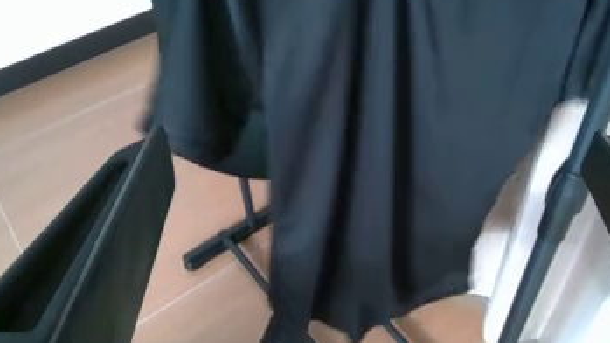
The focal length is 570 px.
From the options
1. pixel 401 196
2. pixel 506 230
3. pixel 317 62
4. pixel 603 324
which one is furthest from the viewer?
pixel 506 230

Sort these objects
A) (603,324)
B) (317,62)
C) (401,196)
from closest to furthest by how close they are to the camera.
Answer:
(317,62) → (401,196) → (603,324)

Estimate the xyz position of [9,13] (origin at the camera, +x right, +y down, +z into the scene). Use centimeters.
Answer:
(-93.4, -50.3, 183.2)

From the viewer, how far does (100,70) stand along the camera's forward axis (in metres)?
1.967

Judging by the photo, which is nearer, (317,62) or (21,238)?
(317,62)

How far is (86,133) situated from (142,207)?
68.55 inches

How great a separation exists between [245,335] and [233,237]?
0.268 metres

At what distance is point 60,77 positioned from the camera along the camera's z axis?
1.954 metres

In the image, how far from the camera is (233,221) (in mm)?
1506

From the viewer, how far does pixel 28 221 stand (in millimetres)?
1514

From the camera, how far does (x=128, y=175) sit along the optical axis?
0.126 meters

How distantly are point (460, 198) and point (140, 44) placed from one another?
5.568 feet

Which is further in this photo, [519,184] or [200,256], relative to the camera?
[200,256]

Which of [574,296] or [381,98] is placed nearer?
[381,98]

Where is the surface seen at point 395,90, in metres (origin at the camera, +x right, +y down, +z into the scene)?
(0.089, -0.078, 0.535)

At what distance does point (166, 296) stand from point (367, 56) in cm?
102.2

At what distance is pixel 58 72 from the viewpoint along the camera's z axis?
1.988 meters

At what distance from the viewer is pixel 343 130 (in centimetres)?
53.3

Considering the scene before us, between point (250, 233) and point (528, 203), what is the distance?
0.771 metres

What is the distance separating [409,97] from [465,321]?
2.868 ft

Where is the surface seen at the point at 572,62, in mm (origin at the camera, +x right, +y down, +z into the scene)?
(262, -106, 529)

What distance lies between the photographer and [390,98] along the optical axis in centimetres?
52.4

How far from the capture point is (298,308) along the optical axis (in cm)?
65.1
